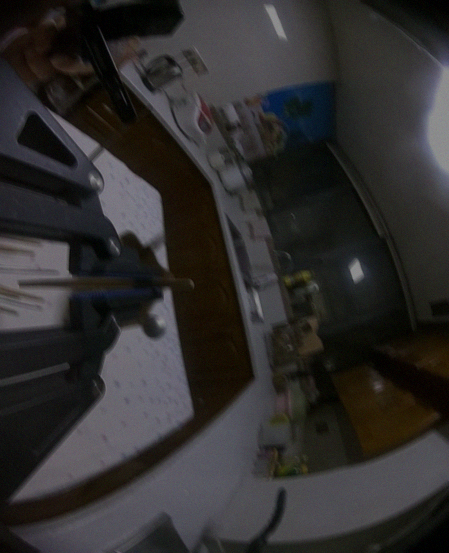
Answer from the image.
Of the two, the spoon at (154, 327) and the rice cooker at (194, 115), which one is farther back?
The rice cooker
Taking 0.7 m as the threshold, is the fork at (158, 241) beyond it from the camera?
No
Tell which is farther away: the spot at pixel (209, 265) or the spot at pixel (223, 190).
The spot at pixel (223, 190)
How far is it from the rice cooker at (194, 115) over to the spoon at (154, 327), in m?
1.28 m
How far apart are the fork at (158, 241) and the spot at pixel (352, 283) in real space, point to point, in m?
1.93 m
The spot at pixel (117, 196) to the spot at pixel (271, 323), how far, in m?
1.52 m
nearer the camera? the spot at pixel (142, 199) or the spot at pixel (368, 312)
The spot at pixel (142, 199)
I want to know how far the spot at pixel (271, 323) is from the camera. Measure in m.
1.70 m
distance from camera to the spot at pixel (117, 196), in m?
0.52 m
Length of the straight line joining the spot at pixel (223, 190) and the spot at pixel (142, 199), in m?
1.34 m
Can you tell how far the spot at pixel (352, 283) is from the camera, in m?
1.69 m
